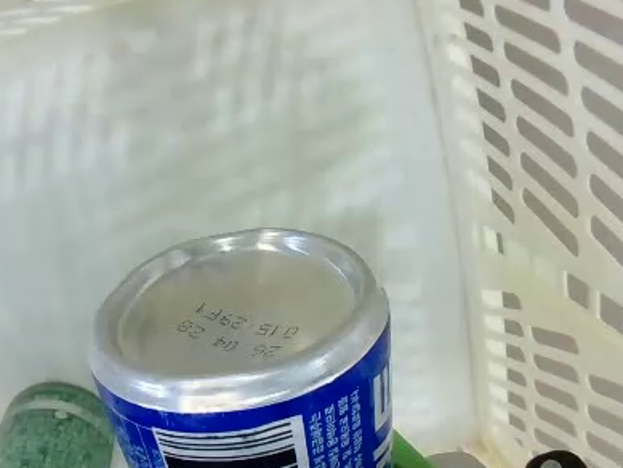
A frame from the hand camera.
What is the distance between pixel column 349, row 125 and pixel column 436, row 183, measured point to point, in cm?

I get 4.3 centimetres.

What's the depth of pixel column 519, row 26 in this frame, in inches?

Close to 6.2 inches.

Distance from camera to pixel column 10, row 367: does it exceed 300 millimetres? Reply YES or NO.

NO

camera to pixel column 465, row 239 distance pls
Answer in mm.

Pixel column 465, row 239 sits about 238 millimetres away.

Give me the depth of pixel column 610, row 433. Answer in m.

Maybe 0.159 metres.

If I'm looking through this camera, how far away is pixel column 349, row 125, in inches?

It's 8.7 inches away.

